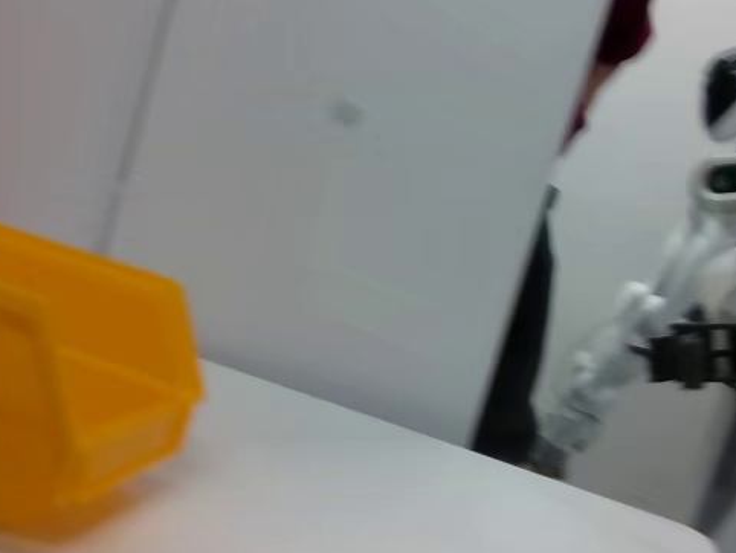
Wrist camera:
### How far back from the lens is pixel x=529, y=107 (centimetres)?
Its depth is about 85.3 cm.

### what's the real distance pixel x=597, y=280 to pixel x=23, y=98
(Unit: centimetres)
It's about 184.4 cm.

### How far back from the lens is pixel x=29, y=529 (centimetres)?
46.4 cm, roughly.

### In the actual world, pixel x=529, y=107 is how far from pixel x=622, y=291 (centimetres)?
Looks like 139.7 cm.

### I'd like the distance from the camera to pixel x=597, y=280. (Unit: centimetres)
It's 240.6 cm away.

